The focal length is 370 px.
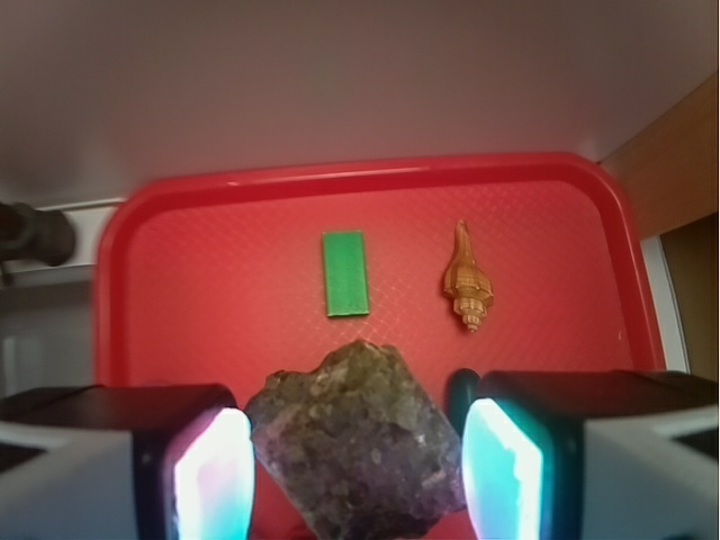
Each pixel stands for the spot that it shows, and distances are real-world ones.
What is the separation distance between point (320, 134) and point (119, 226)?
0.162m

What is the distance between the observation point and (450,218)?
0.962 feet

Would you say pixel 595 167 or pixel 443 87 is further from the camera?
pixel 595 167

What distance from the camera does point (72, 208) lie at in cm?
28.8

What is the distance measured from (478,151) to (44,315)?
1.197ft

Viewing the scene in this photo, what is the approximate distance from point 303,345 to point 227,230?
104 millimetres

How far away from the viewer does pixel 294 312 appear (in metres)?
0.272

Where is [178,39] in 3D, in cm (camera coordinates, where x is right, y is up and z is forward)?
(-7.7, 11.1, 16.7)

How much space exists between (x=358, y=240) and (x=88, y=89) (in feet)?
0.617

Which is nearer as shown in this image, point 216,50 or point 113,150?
point 216,50

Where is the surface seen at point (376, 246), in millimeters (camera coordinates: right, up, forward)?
(26, 22, 285)

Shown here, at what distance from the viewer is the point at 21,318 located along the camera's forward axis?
0.903 ft

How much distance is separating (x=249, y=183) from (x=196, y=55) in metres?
0.108

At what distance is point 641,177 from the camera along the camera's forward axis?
271mm

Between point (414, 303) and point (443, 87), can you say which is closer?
point (443, 87)

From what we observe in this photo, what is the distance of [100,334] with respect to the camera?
0.252m

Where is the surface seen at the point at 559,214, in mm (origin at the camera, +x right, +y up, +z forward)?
(180, 51, 300)

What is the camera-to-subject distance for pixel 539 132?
26.6 centimetres

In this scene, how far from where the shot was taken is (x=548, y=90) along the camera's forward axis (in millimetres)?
222

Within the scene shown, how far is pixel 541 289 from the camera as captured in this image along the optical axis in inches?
11.31

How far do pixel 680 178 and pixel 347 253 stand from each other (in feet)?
0.797
